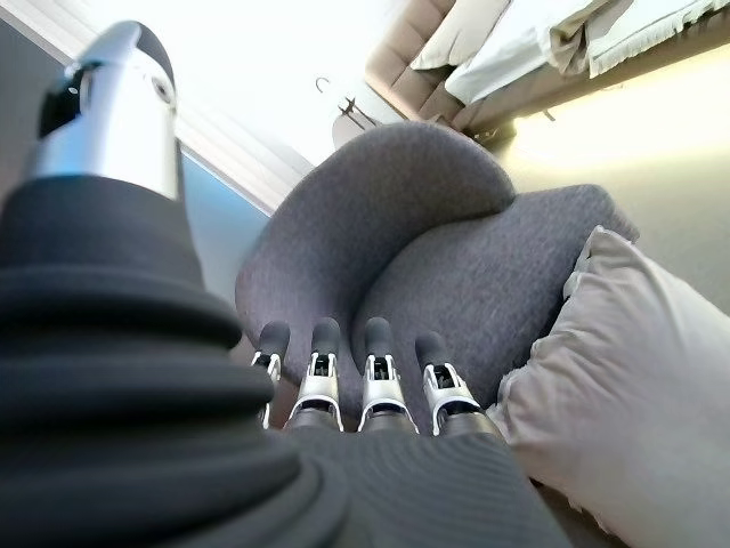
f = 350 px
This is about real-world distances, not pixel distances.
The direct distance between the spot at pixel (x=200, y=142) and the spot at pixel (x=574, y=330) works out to 1933 mm.
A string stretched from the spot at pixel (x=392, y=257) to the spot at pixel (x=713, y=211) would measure 769 mm.
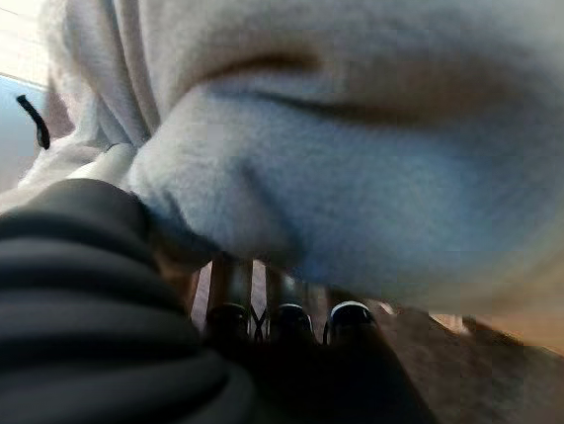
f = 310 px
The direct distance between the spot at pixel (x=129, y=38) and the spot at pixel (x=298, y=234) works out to 78 mm.
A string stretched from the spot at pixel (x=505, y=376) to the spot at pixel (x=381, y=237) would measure 301 mm.
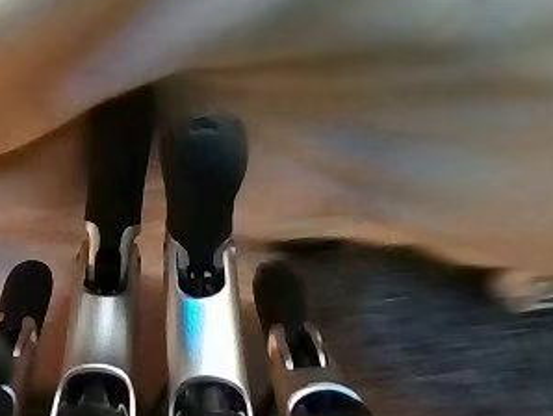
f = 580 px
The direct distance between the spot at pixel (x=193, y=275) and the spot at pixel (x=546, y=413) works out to 150 mm.
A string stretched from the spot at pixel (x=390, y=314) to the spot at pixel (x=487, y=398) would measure 36 mm.
